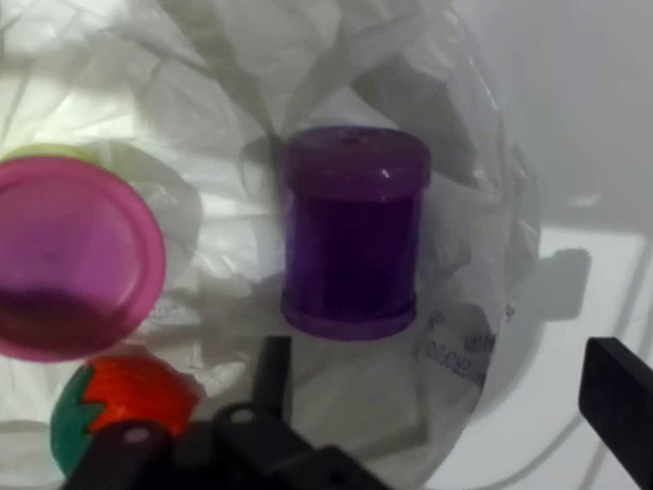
Is the red toy on the right-hand or left-hand side of the purple container at (352, 240) in this picture? Answer in JSON. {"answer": "left"}
The purple container at (352, 240) is where the upright pink-lidded tub at (49, 259) has to end up. Which way does it move, left or right? Answer in JSON. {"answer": "right"}
With respect to the picture, does the upright pink-lidded tub at (49, 259) head down or up to reach the red toy? Answer in JSON. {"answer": "down"}
Estimate the width of the purple container at (352, 240): is it above 7.8cm? Answer in JSON. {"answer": false}
If the red toy is your reference, is the purple container at (352, 240) up or down in this image? Answer in JSON. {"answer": "up"}
